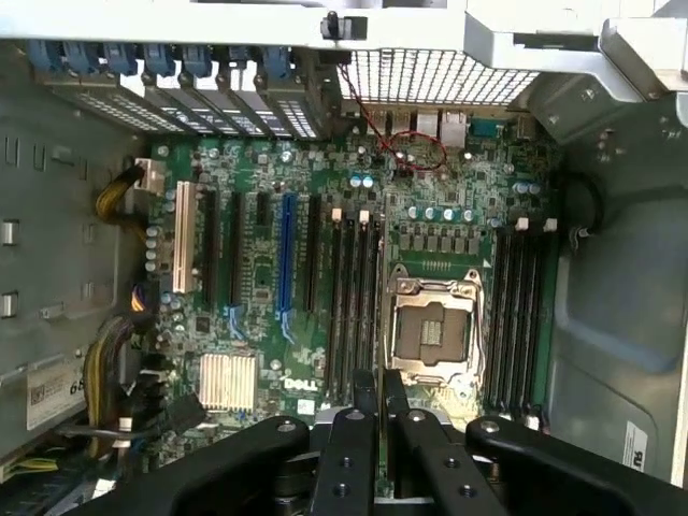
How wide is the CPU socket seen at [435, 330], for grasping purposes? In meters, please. 0.067 m, roughly.
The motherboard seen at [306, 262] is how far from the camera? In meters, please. Looks like 0.329 m.
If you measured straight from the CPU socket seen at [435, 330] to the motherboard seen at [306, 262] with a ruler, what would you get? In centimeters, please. Just about 11.3 cm.
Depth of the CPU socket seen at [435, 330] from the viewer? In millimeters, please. About 328 mm from the camera.
